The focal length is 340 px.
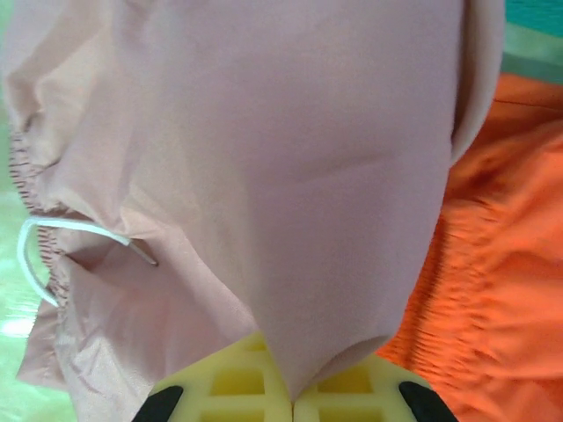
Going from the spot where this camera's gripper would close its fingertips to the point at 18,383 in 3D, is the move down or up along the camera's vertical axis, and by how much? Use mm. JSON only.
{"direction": "down", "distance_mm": 94}

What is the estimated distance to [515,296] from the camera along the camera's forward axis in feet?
0.67

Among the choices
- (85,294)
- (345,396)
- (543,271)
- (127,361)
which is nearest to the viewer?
(345,396)

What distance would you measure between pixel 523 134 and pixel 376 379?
0.24 meters

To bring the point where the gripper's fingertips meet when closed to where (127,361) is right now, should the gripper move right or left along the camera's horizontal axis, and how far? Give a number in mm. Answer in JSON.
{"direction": "left", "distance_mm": 79}

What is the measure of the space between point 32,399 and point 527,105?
0.43m

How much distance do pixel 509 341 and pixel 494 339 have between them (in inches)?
0.44

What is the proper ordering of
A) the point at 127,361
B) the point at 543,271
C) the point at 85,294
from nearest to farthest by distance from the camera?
the point at 127,361 < the point at 85,294 < the point at 543,271

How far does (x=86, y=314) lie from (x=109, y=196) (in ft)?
0.23

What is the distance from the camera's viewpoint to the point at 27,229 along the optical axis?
0.690 feet

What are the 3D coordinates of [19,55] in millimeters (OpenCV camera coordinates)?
(-133, -79, 171)

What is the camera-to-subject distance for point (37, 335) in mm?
229

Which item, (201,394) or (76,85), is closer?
(201,394)

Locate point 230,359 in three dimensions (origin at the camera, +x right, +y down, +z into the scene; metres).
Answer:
(-0.011, 0.032, 0.073)

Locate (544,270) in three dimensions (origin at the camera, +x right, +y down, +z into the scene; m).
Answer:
(0.163, 0.037, 0.212)

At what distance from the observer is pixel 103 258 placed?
0.20 m

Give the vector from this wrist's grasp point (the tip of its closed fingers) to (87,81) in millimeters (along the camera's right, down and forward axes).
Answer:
(-101, -102, 78)

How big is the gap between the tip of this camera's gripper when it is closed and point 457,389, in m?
0.18

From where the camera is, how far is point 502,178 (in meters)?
0.21

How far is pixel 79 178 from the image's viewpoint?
0.16m

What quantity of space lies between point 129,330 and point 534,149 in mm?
257

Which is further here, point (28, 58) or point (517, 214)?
point (517, 214)

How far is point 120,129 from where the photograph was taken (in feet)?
0.53

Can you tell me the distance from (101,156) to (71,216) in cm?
4.8

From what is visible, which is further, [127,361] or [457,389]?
[457,389]

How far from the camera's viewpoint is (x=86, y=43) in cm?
17.0

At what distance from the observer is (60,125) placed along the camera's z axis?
0.579 ft
